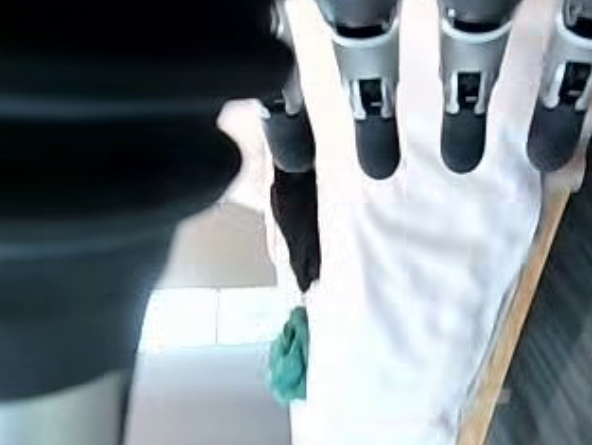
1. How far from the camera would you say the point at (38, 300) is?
approx. 0.075 m
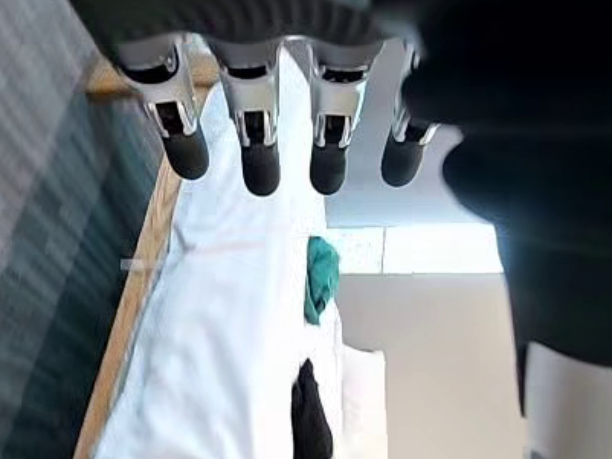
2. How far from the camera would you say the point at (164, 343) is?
approx. 0.592 m
